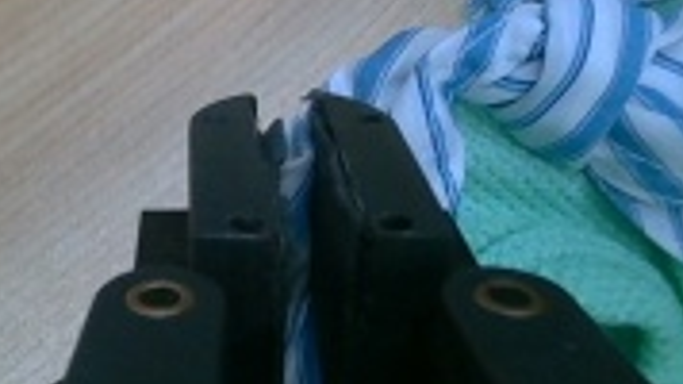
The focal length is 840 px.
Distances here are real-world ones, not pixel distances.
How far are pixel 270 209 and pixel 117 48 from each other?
0.08 meters

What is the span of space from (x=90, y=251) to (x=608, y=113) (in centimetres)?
8.3

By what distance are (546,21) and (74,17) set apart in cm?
8.9

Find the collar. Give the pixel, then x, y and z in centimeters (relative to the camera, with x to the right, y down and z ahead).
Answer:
(669, 67), at (4.3, -1.7, 12.0)

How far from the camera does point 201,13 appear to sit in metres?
0.16

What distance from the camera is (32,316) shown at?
0.438 ft

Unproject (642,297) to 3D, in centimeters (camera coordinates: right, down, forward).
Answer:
(4.1, 1.4, 12.7)

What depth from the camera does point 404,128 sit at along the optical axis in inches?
3.84

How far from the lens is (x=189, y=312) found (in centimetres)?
7.0

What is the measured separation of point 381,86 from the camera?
9.8cm

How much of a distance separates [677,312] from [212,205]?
0.257 feet

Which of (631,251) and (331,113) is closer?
(331,113)

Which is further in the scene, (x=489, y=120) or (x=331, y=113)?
(x=489, y=120)

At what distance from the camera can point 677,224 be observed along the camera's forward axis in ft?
0.42

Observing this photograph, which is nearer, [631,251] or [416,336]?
[416,336]

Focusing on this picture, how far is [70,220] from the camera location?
0.459 ft

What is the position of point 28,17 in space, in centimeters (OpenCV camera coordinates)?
(-6.0, -3.3, 15.0)

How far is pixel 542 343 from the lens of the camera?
6.9 centimetres
